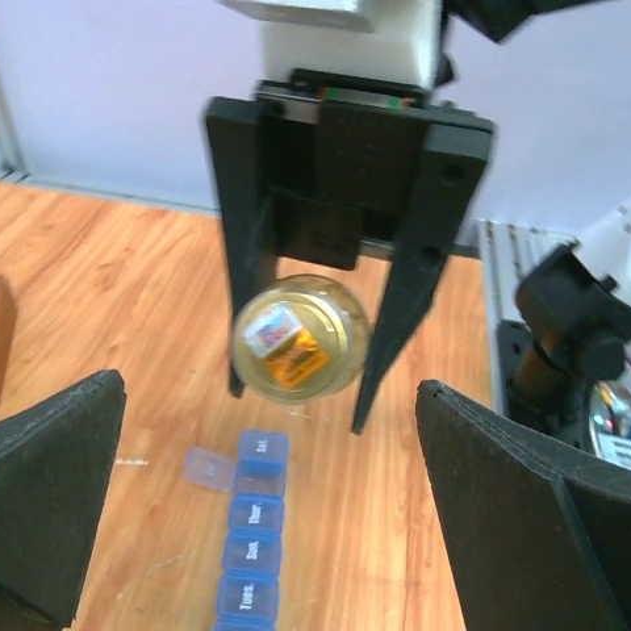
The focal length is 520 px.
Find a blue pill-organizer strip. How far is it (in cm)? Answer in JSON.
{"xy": [249, 588], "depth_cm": 33.1}
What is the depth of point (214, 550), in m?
0.371
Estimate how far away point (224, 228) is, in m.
0.206
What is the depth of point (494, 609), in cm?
9.6
